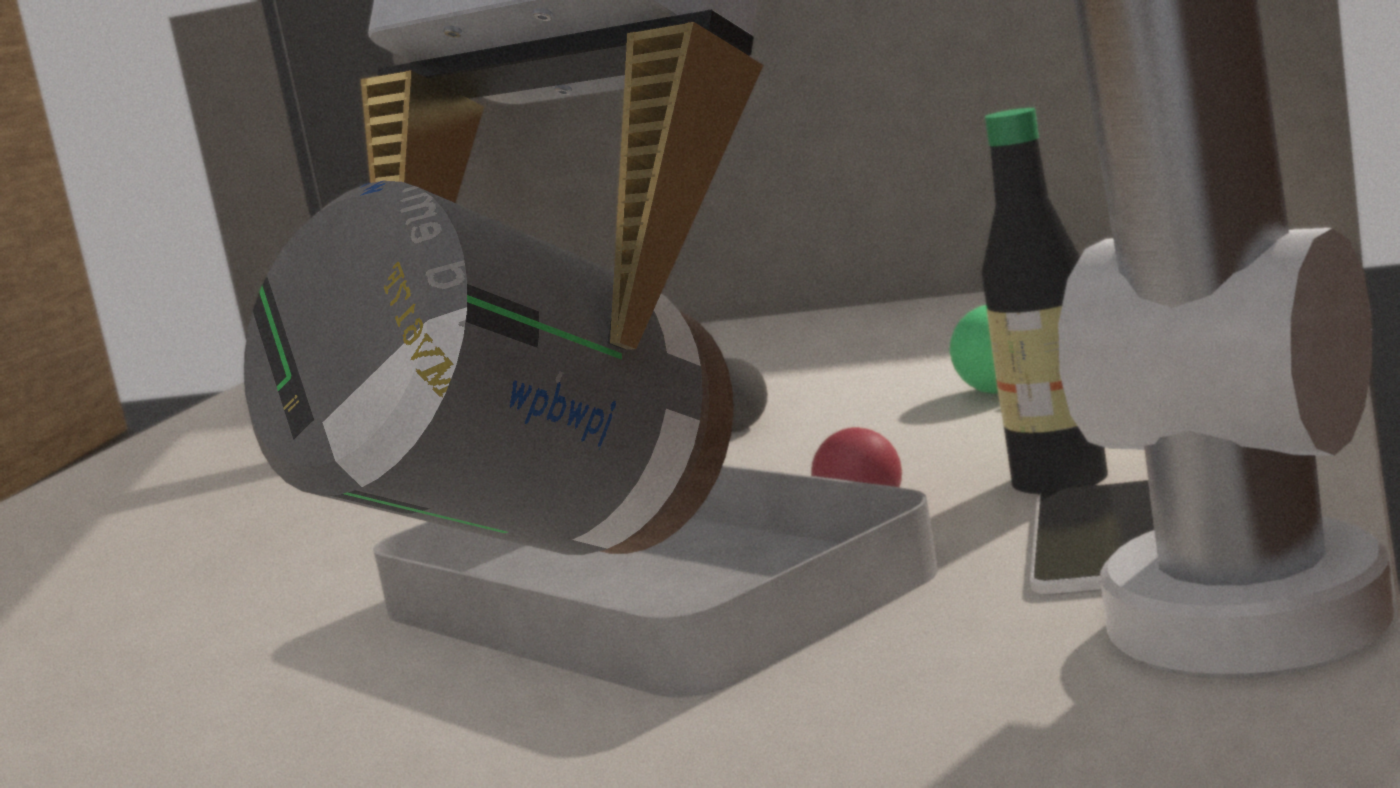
Judging by depth only, is the bottle near (1031,315) nearer to the viewer than the jar near (478,380)? (Y/N)
Answer:
N
Does the camera see the tray near (674,580) from a shorter distance than the spot at pixel (1070,87)? (Y/N)
Answer:
Y
What's the distance between the spot at pixel (1070,87) and the bottle near (1031,315)? In millimetres, please.
Answer:
645 millimetres
Tell me if the spot at pixel (1150,417) is nearer to the camera than 1400 millimetres. (Y/N)
Answer:
Y
